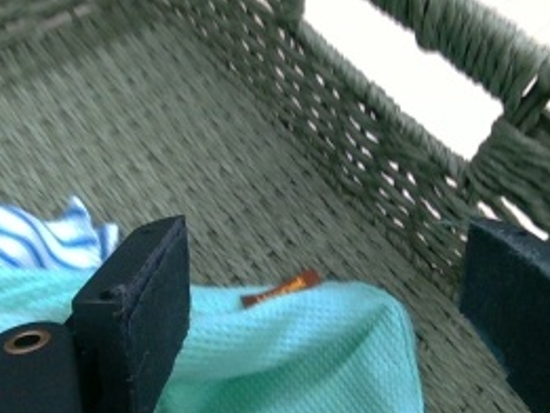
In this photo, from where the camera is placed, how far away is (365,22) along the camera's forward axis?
0.930 feet

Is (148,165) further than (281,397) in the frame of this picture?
Yes

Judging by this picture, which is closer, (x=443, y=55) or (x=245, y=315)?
(x=443, y=55)

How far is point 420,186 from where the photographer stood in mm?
166

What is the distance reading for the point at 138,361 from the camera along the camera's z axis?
7.2 centimetres

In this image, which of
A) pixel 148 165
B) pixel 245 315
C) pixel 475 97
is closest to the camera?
pixel 245 315

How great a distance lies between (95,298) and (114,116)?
0.188 m

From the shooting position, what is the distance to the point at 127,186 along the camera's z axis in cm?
21.8

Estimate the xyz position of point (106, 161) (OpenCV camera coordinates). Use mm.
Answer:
(-82, -22, 225)

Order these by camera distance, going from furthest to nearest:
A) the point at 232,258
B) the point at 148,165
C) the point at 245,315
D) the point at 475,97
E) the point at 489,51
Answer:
the point at 475,97
the point at 148,165
the point at 232,258
the point at 245,315
the point at 489,51

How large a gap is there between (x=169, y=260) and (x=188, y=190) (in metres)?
0.132

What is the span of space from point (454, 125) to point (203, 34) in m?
0.144

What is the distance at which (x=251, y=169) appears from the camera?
223 mm

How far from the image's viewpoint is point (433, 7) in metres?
0.114

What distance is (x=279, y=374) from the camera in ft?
0.552

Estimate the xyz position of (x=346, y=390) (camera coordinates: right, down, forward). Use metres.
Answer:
(0.026, 0.066, 0.160)

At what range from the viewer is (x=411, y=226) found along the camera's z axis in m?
0.188

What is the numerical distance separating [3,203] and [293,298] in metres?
0.147

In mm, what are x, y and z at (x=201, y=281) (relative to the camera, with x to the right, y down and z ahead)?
(-31, 32, 195)

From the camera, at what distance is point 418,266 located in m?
0.200

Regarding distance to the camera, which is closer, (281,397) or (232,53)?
(281,397)

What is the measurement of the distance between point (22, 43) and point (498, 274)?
0.276 metres

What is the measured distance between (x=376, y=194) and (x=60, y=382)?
15.6 centimetres
